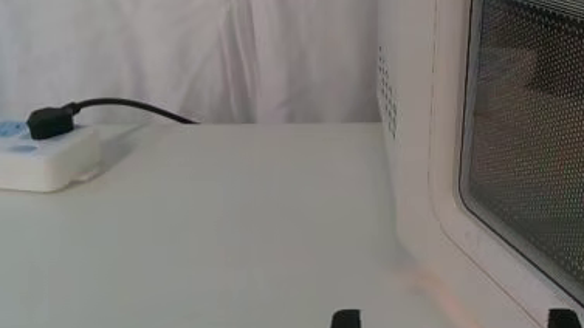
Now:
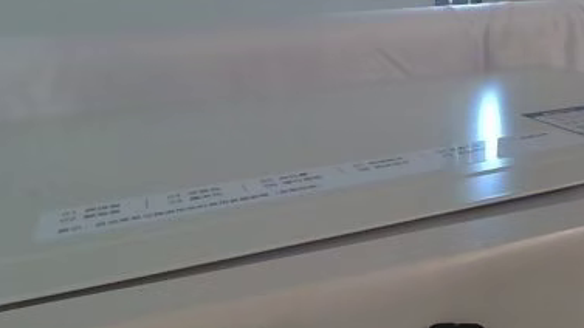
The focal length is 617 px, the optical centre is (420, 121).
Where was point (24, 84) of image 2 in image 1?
out of view
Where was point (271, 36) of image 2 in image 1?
out of view
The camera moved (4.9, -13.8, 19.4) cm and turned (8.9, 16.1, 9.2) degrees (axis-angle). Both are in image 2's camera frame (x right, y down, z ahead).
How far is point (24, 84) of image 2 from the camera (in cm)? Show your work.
Same point in image 1: out of view, so can't triangulate
Depth ≈ 41.3 cm
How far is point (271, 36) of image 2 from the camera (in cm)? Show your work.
Same point in image 1: out of view, so can't triangulate
Depth ≈ 47.0 cm
